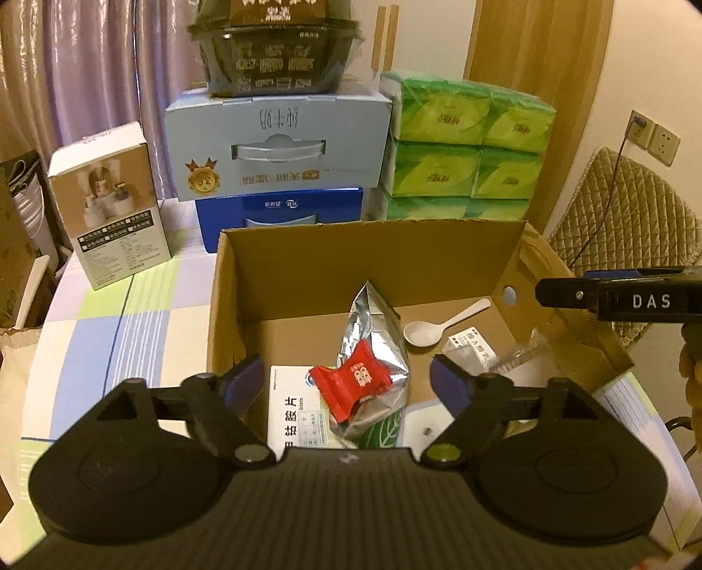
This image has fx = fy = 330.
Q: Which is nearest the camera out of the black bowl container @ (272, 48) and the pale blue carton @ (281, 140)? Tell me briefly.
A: The black bowl container is in front.
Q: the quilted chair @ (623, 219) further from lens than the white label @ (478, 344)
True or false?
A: True
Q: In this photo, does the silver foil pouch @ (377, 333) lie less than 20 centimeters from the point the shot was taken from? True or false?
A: False
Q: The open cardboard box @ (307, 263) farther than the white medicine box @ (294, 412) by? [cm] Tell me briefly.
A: Just about 4.9 centimeters.
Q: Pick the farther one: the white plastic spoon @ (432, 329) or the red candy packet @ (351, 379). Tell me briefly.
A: The farther one is the white plastic spoon.
